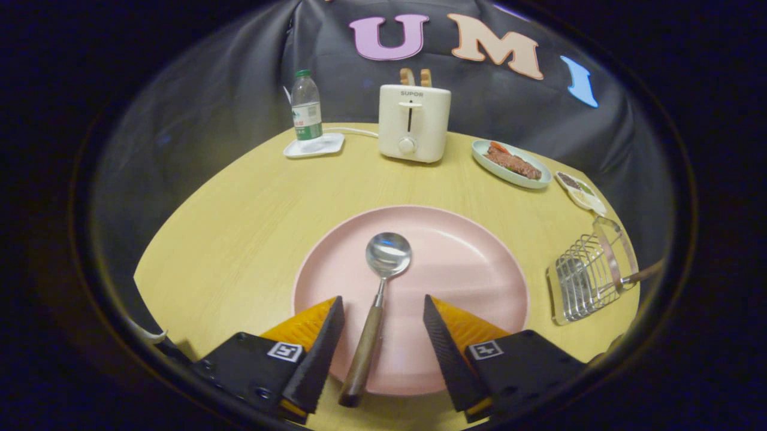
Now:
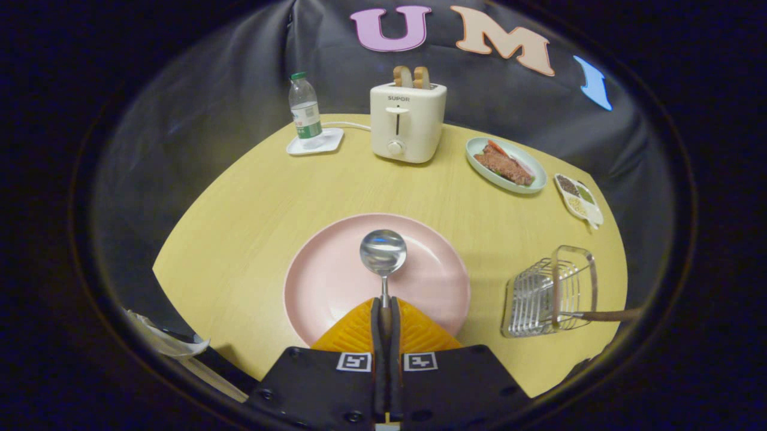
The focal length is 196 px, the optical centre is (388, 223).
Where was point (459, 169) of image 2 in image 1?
[469, 168]
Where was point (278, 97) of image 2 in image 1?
[273, 103]
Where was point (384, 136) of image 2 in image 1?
[394, 133]
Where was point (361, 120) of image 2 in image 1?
[360, 126]
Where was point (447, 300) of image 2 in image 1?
[496, 289]
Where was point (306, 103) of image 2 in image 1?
[309, 102]
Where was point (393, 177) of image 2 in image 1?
[406, 175]
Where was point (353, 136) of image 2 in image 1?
[355, 140]
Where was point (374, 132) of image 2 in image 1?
[382, 131]
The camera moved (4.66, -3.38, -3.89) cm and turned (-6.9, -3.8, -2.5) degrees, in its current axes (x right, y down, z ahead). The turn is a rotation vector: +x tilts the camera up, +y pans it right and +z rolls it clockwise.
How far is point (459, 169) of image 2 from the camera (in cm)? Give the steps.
In image 1: (469, 168)
Lens distortion: too large to triangulate
Depth by eye: about 36.9 cm
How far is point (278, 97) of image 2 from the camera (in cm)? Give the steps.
In image 1: (273, 103)
Lens distortion: too large to triangulate
Depth by eye: about 56.1 cm
